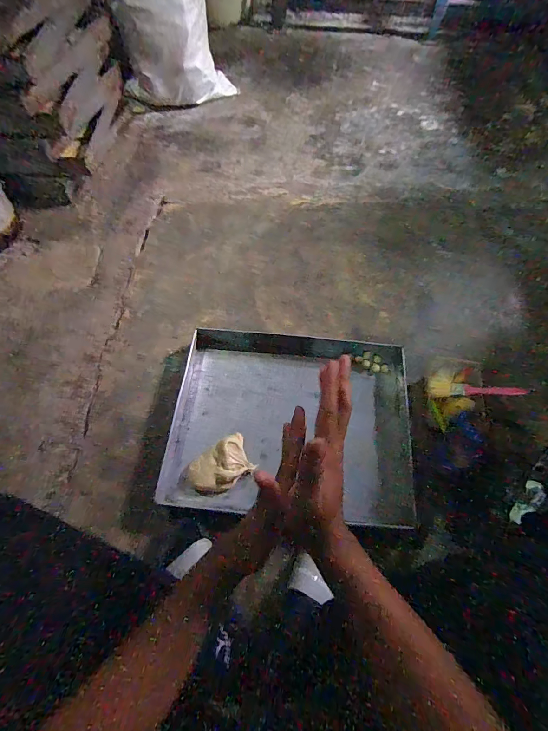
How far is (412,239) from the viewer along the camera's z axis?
1.084 meters

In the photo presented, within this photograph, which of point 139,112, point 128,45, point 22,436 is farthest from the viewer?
point 139,112

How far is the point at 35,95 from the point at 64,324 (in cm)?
70.0

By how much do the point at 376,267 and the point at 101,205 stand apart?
3.010 ft

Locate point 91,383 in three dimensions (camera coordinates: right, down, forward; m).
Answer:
(-0.448, 0.045, 0.875)

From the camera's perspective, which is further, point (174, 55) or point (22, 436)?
point (174, 55)

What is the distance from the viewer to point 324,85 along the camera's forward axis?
59.99 inches

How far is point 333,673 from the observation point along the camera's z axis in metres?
0.330

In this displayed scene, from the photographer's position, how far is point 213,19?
170.3cm

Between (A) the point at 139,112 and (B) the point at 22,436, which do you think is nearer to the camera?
(B) the point at 22,436

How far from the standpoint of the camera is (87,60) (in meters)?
1.138

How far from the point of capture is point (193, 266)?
3.460 feet

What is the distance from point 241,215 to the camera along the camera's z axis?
115.9 centimetres

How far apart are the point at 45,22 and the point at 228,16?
1.165 metres

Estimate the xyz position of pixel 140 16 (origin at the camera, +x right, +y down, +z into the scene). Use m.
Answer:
(-0.441, -1.153, 1.193)

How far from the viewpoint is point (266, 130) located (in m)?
1.379

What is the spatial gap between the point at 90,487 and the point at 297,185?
3.656ft

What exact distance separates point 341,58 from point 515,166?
0.954 meters

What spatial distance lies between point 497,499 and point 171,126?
1603 millimetres

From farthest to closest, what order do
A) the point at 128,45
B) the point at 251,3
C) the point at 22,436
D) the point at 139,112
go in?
the point at 251,3 → the point at 139,112 → the point at 128,45 → the point at 22,436

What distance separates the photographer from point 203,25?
130.4 cm

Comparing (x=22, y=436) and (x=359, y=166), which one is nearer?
(x=22, y=436)

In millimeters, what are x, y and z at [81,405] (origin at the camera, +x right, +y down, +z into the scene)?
(-461, 96, 854)
